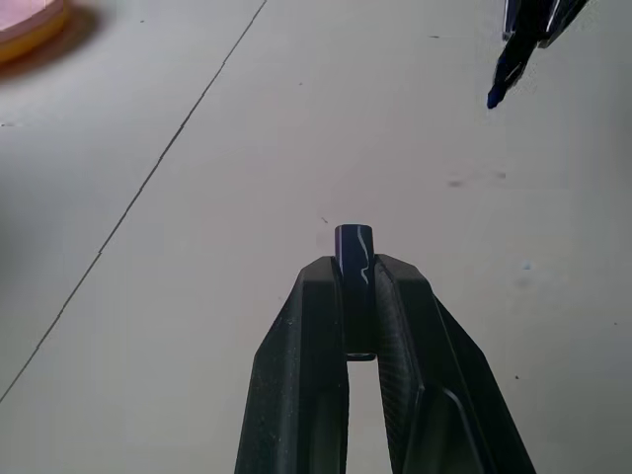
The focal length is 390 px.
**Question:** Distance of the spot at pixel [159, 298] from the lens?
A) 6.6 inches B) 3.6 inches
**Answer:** A) 6.6 inches

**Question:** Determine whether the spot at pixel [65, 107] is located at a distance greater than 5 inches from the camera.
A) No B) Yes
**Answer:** B) Yes

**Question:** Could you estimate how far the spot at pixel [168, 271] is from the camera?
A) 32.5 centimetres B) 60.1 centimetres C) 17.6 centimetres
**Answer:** C) 17.6 centimetres

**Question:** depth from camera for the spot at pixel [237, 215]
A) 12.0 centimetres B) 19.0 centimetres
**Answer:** B) 19.0 centimetres

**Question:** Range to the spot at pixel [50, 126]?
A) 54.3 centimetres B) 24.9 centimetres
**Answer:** B) 24.9 centimetres

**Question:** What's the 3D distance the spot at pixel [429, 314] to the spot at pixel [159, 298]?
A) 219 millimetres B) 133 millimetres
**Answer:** B) 133 millimetres

